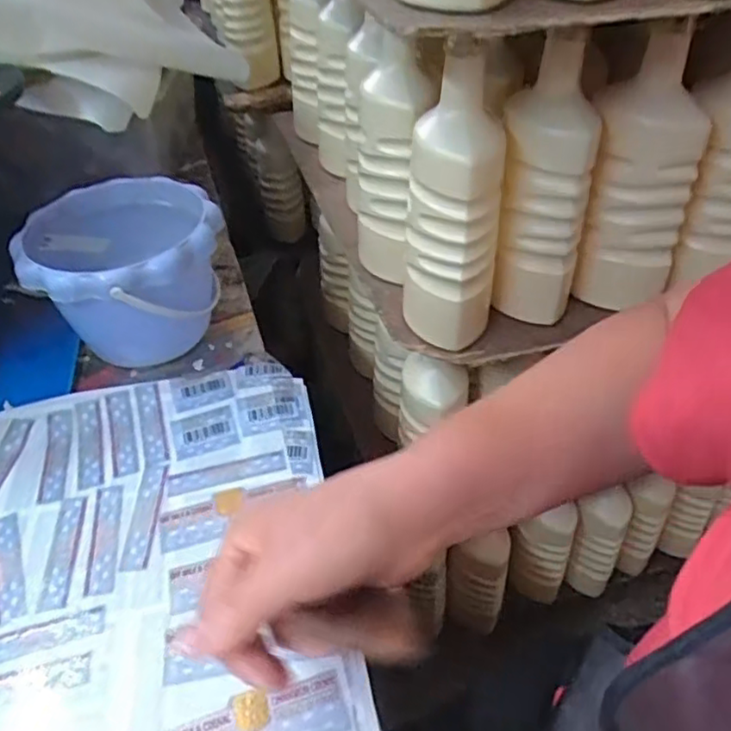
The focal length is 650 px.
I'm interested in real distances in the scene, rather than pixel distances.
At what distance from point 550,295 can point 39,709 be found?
465mm

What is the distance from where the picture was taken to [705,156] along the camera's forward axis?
1.673 feet

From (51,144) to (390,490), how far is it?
0.596 meters

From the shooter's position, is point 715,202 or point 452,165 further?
point 715,202

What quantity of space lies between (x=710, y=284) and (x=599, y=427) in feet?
0.304

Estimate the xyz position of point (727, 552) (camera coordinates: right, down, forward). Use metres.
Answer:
(0.146, 0.075, 0.260)

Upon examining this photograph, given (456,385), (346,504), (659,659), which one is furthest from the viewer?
(456,385)

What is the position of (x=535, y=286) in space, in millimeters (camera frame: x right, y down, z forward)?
(146, -68, 554)

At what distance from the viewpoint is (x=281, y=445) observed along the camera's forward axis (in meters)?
0.482

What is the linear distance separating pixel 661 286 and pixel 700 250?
0.043 m

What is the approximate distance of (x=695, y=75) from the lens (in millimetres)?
503

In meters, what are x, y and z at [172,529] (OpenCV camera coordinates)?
(-0.129, 0.110, 0.434)

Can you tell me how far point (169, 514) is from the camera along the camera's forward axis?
443 millimetres

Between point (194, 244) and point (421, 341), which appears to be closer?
point (194, 244)

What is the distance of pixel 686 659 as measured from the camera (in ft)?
0.714

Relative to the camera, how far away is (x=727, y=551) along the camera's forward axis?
0.854ft

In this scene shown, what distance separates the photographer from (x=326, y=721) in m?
0.340

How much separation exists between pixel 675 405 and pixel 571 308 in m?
0.326

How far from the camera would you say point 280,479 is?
46.1 cm

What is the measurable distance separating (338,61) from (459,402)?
0.387 meters

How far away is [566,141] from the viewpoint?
1.499 ft

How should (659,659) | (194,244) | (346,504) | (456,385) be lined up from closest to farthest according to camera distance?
1. (659,659)
2. (346,504)
3. (194,244)
4. (456,385)

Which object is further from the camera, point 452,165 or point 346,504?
point 452,165
